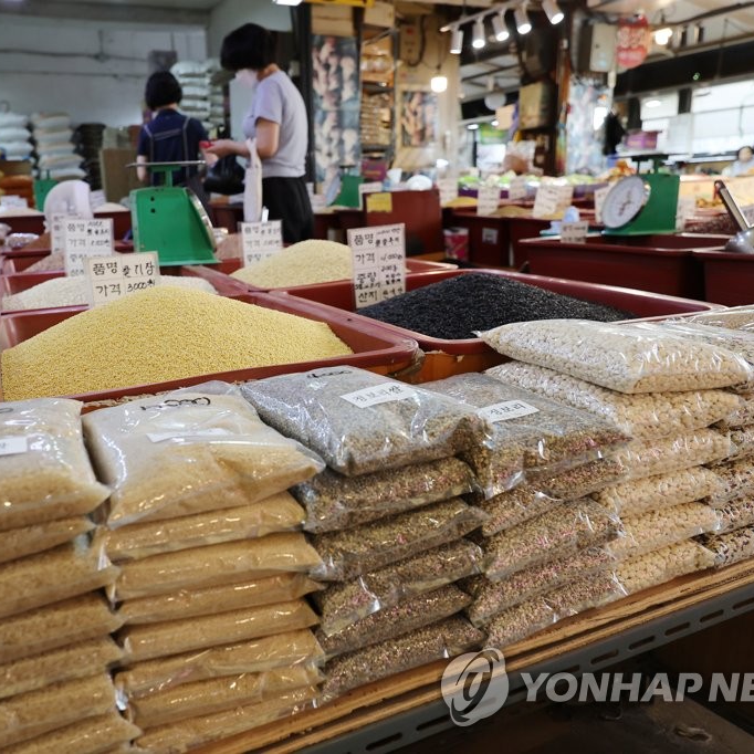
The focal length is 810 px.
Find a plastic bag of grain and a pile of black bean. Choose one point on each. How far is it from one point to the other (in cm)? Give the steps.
Plastic bag of grain: at (619, 356), depth ≈ 85.2 cm
Pile of black bean: at (481, 305), depth ≈ 123.1 cm
Gap in the image plane ≈ 10.1 cm
Depth gap = 123.1 - 85.2 = 37.9 cm
Distance = √(gap in the image plane² + depth gap²) = √(10.1² + 37.9²) = 39.2 cm
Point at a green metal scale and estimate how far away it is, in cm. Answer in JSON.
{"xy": [171, 220], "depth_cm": 195.0}
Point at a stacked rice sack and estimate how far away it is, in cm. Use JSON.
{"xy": [206, 566], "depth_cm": 67.6}
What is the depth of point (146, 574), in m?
0.663
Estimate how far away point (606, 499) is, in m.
0.837
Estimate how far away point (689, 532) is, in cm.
88.1
